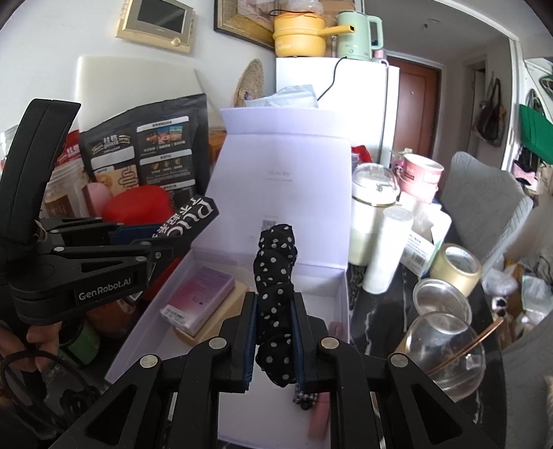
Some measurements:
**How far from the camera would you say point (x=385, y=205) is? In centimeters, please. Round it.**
About 31 cm.

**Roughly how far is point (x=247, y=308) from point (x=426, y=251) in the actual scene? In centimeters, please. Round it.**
About 35 cm.

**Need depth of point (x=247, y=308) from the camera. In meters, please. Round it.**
About 0.10 m.

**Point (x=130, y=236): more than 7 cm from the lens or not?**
Yes.

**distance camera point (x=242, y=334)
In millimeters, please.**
About 82 mm.

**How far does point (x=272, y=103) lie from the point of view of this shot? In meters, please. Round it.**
About 0.50 m.

